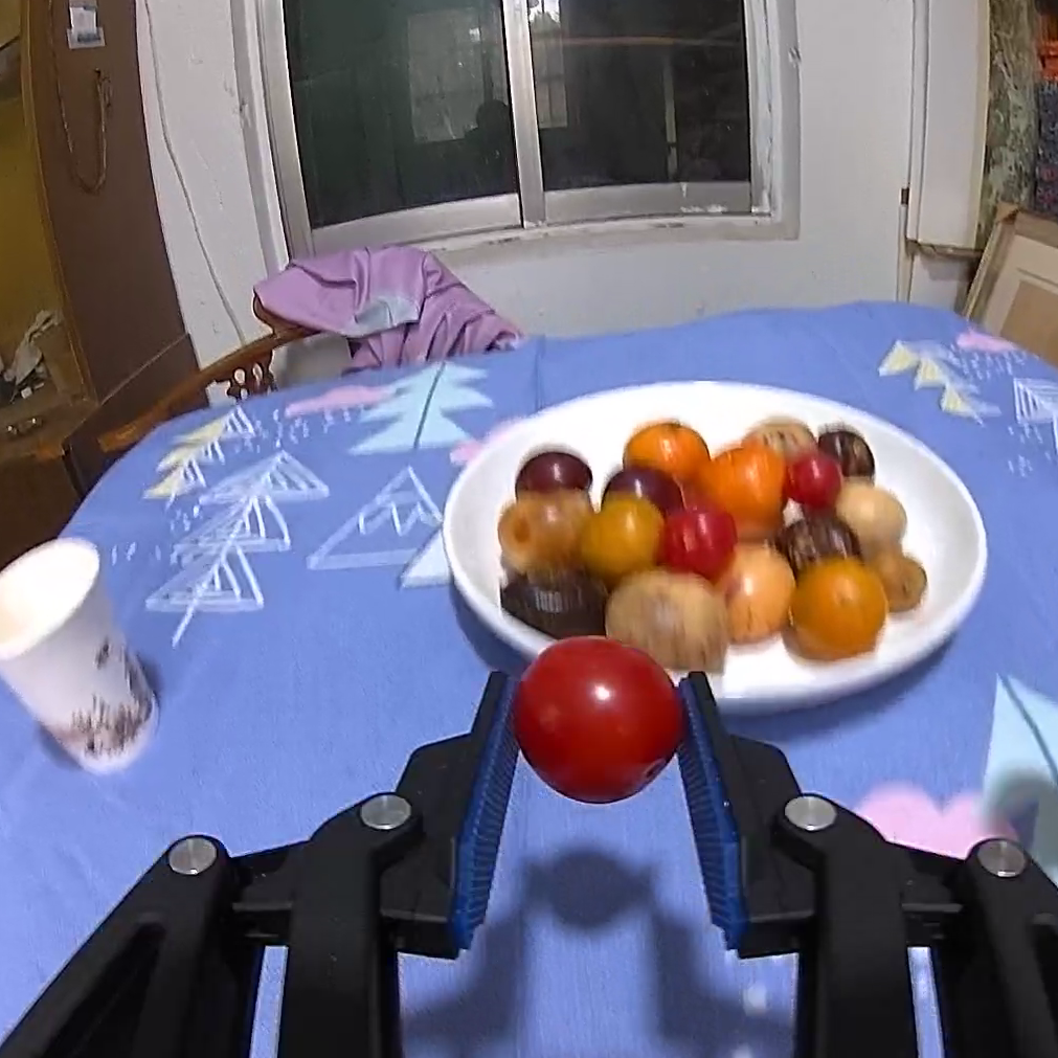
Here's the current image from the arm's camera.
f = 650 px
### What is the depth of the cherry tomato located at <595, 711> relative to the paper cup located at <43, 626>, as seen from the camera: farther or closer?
Closer

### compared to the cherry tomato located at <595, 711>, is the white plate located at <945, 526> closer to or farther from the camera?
Farther

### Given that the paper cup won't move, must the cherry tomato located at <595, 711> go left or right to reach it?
Left

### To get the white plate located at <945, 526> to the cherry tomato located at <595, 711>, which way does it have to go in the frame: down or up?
Down

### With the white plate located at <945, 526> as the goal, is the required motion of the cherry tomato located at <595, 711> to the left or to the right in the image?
Right

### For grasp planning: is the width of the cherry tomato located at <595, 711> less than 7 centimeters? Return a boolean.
True

